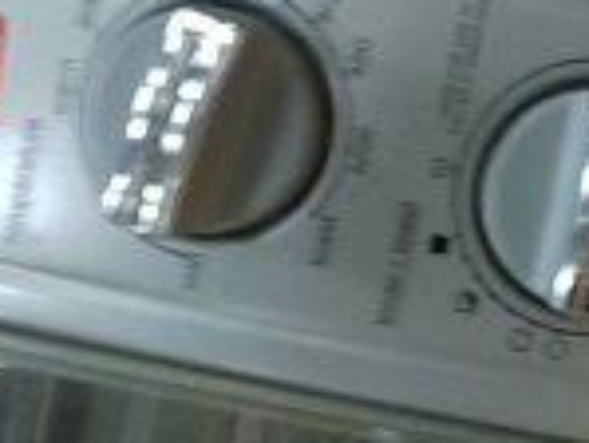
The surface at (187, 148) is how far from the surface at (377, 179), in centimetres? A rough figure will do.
The distance from the surface at (377, 179) to the surface at (187, 148) is 3 cm.
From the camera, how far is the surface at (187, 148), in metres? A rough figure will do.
The camera is separated from the surface at (187, 148) by 0.17 m.
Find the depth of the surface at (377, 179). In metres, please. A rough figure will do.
The z-distance from the camera to the surface at (377, 179) is 0.19 m.
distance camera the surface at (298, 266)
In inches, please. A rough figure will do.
From where the picture was taken, the surface at (298, 266) is about 8 in away.
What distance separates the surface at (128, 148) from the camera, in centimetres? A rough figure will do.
The distance between the lens and the surface at (128, 148) is 18 cm.
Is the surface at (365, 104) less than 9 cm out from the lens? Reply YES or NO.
NO
